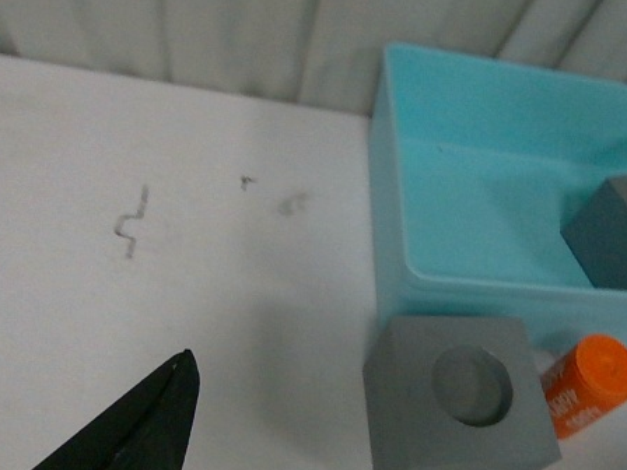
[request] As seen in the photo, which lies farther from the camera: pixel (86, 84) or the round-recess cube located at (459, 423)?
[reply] pixel (86, 84)
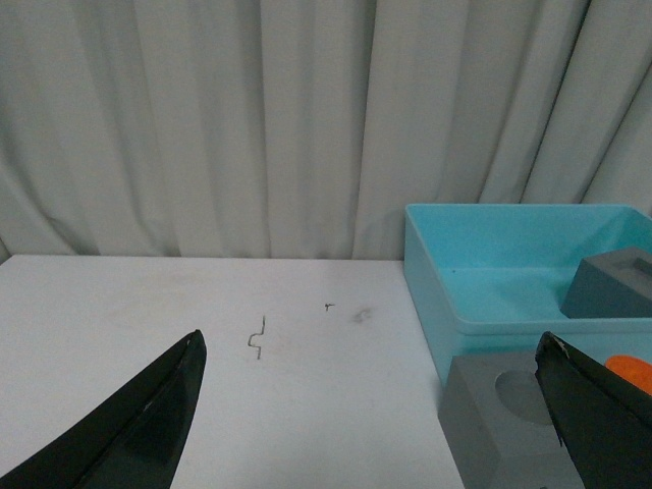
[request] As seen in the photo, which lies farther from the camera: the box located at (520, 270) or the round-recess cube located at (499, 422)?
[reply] the box
